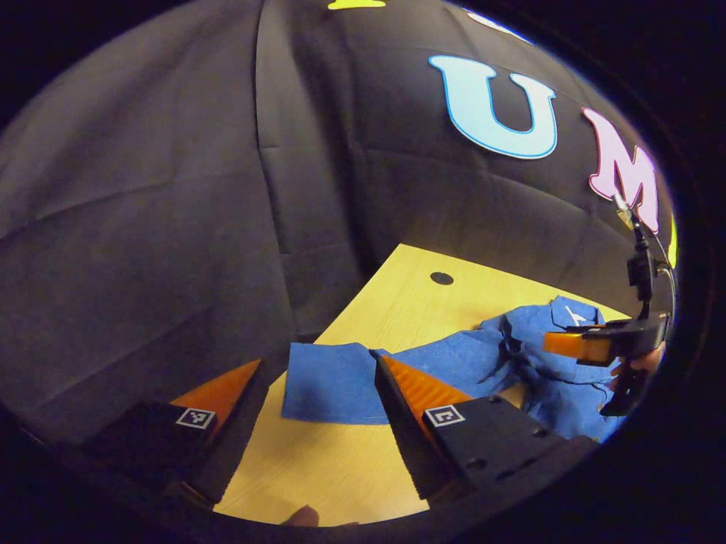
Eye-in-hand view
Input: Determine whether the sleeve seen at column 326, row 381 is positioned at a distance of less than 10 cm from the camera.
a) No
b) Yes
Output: a
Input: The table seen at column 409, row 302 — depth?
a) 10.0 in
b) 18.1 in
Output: b
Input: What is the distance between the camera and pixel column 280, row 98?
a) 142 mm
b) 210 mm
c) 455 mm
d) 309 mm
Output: c
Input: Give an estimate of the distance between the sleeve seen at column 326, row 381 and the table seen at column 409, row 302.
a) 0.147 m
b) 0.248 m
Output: b
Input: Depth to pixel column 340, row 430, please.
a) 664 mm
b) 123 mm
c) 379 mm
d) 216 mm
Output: d
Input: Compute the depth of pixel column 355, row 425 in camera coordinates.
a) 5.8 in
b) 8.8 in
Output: b
